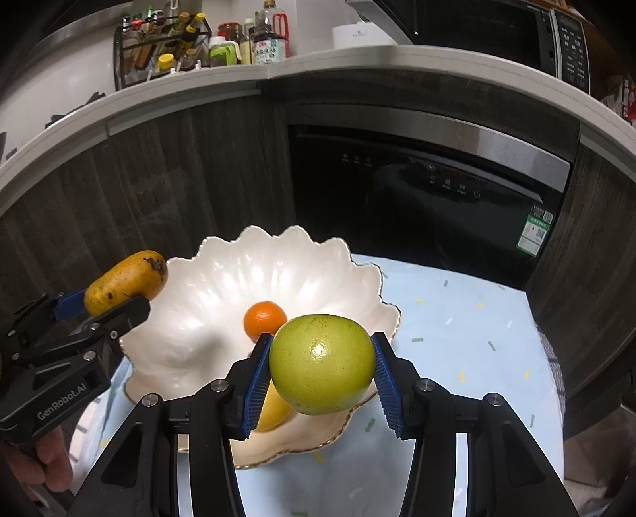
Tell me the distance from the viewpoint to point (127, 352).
~18.0cm
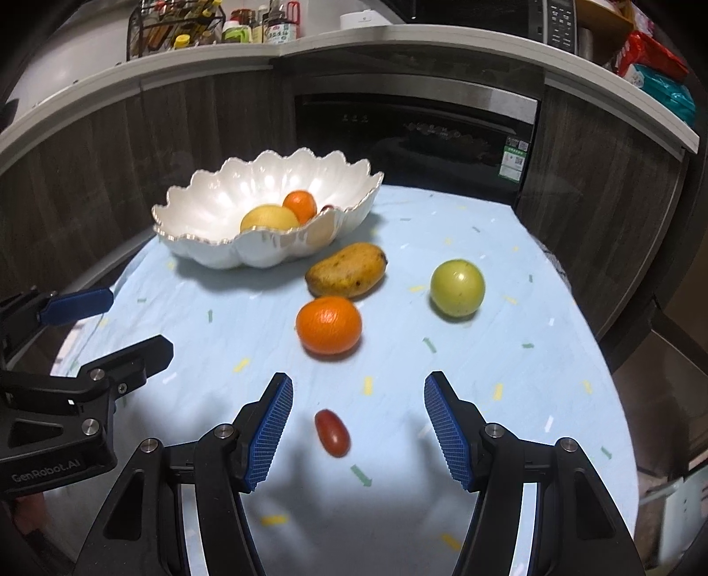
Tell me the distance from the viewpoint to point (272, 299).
~24.0cm
